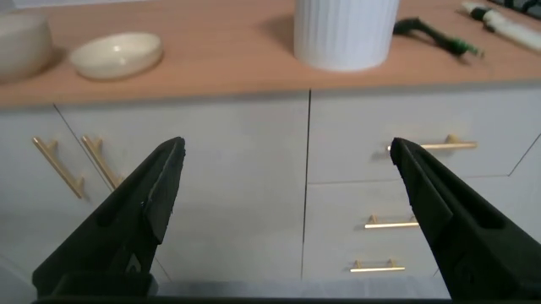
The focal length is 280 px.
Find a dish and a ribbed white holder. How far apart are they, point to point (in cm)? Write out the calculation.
Dish: at (117, 54), depth ≈ 44.9 cm
Ribbed white holder: at (345, 32), depth ≈ 34.4 cm
Offset across the image ≈ 34.4 cm
Depth offset = 44.9 − 34.4 = 10.5 cm
Distance = √(offset across the image² + depth offset²) = √(34.4² + 10.5²) = 36.0 cm
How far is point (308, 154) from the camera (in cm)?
47.6
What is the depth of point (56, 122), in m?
0.435
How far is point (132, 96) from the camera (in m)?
0.384
